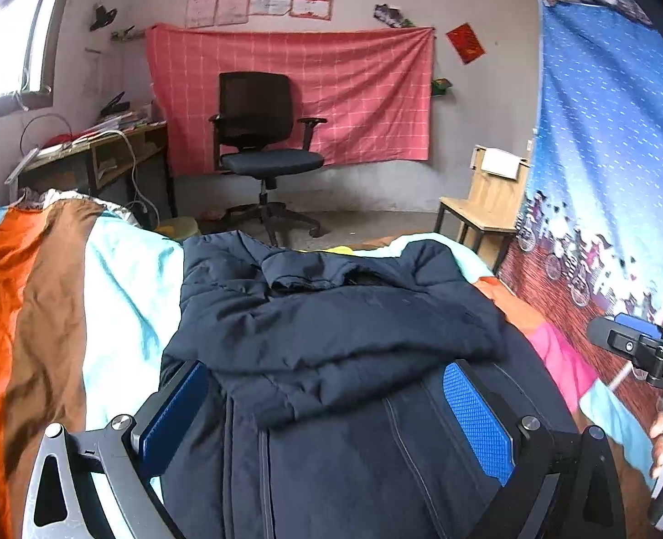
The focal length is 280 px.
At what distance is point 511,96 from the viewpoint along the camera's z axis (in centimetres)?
179.4

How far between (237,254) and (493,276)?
0.532m

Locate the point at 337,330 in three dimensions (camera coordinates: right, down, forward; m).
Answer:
(0.007, 0.065, 0.294)

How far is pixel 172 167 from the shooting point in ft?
4.593

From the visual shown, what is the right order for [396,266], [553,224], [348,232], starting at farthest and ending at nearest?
[348,232] > [553,224] > [396,266]

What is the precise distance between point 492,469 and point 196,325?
29.1 cm

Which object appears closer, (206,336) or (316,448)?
(316,448)

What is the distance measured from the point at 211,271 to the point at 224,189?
1.533 metres

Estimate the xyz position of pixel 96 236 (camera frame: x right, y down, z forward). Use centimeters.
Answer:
(-41.1, -6.4, 36.1)

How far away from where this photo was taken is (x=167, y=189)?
1.517 metres

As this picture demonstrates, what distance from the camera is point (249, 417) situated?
0.738ft

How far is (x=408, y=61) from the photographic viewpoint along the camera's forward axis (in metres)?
1.531

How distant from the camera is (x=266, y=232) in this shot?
1.620 metres

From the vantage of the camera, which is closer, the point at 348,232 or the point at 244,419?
the point at 244,419

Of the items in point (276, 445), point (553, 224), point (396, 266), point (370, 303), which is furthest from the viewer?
point (553, 224)

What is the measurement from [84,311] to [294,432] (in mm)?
351

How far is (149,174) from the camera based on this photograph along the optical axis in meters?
1.457

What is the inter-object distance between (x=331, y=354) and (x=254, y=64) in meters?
1.712

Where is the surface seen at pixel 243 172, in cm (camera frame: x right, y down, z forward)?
(-38.5, -43.1, 114.3)

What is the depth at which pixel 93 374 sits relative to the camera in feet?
0.816

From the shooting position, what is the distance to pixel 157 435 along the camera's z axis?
0.197 feet

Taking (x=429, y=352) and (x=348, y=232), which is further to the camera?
(x=348, y=232)

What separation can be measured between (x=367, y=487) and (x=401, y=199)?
2.148m
